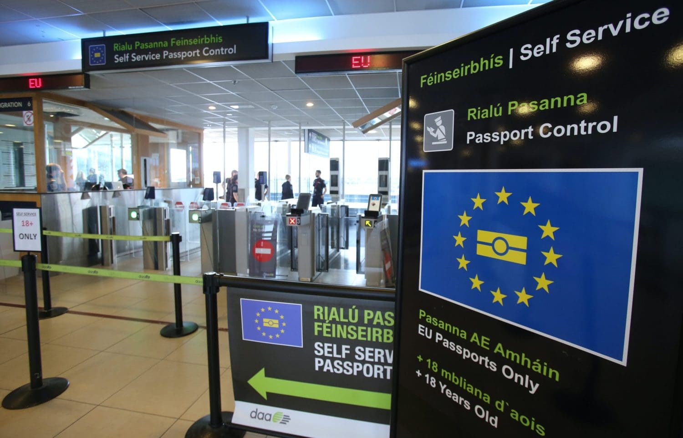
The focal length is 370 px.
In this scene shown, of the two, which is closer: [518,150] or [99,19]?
[518,150]

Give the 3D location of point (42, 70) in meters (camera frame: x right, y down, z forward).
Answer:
(-4.32, -2.14, 5.41)

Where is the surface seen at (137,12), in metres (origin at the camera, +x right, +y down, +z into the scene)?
(-2.35, -2.37, 4.30)

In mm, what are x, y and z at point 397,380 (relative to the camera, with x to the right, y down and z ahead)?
(219, 629, 1462)

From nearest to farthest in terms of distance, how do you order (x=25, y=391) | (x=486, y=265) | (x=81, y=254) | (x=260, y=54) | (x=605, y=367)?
(x=605, y=367) → (x=486, y=265) → (x=25, y=391) → (x=260, y=54) → (x=81, y=254)

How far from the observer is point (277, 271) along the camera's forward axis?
6.43 metres

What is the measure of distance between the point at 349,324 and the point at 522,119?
1184 mm

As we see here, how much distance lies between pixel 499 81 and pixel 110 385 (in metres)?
3.27

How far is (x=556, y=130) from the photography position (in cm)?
95

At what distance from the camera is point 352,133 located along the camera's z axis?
1340 centimetres

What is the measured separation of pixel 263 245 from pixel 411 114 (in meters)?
4.80

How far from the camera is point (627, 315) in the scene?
835 mm

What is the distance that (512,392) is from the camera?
109cm

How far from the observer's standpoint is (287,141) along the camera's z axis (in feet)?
51.5

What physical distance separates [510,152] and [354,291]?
963 mm

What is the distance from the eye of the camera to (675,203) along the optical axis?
30.0 inches

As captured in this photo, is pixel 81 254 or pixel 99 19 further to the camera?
pixel 81 254

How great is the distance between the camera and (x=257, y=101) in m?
7.68

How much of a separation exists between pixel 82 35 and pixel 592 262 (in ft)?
21.2

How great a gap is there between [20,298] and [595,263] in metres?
6.34

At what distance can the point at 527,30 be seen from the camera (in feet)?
3.29

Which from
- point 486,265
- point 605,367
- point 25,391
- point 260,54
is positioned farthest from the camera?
point 260,54

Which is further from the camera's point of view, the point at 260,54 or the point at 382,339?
the point at 260,54
